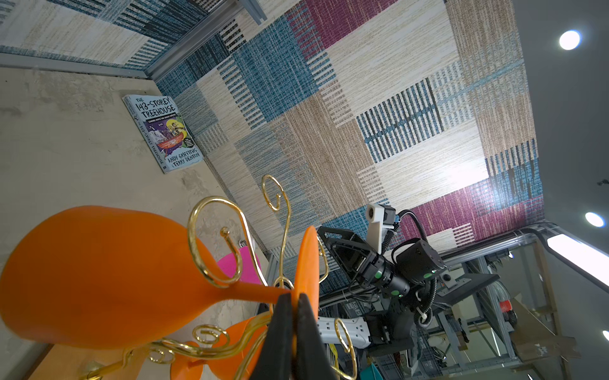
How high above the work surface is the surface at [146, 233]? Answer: Its height is 29.5 centimeters.
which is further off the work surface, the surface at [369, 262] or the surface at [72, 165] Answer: It's the surface at [369, 262].
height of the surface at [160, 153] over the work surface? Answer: Its height is 2.0 centimeters.
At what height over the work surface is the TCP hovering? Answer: The drop is 37.5 centimeters.
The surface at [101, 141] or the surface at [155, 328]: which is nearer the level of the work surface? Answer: It's the surface at [101, 141].
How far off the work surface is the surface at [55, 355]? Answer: It's 2.1 centimeters up.
